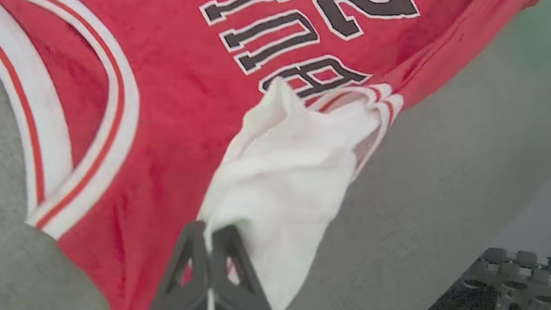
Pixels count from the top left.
Input: Can you measure pixel (151, 121) to pixel (224, 49)? I need it in cm. A rough figure will do. Leave out the unit.
Output: 7
Input: distance pixel (74, 75) and pixel (80, 124)
I need it in cm. A rough figure will do. Leave out the unit.
Output: 3
Input: Which is further off, pixel (224, 49) or pixel (74, 75)?
Output: pixel (224, 49)
